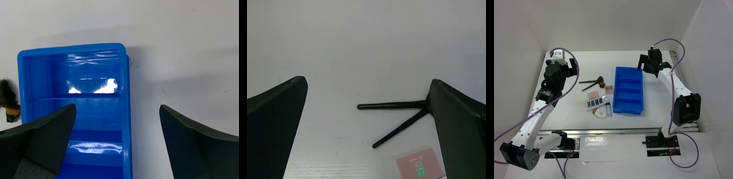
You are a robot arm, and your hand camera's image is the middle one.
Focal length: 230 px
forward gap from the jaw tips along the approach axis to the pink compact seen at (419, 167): 26mm
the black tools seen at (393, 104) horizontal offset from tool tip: Right by 41mm
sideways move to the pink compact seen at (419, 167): Right by 83mm
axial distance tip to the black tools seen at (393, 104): 138mm
